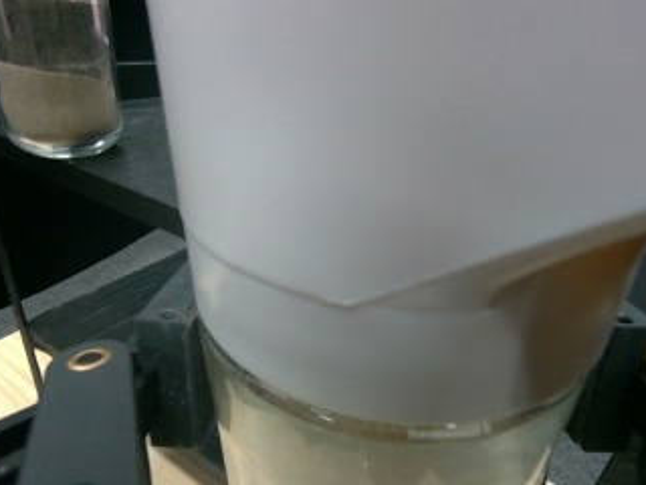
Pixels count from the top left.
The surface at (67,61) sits 23.0 cm from the camera.
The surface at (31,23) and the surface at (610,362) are 27.1 cm apart.
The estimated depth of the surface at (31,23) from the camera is 21.7 cm.
